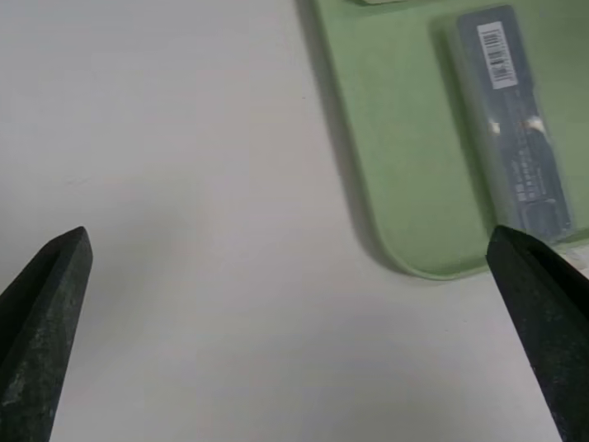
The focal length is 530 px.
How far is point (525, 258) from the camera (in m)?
0.107
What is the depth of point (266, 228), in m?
0.278
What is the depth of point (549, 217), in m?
0.270
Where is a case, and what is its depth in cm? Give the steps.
Location: (509, 121)
Endpoints: (475, 138), (542, 119)
Apparent span = √((542 − 475)² + (138 − 119)²) = 70 px
Physical span ≈ 3.5 cm
Depth = focal length × physical span ÷ apparent span = 530 × 3.5 ÷ 70 = 26.5 cm
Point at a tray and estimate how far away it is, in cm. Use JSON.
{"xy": [412, 185], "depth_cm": 28.2}
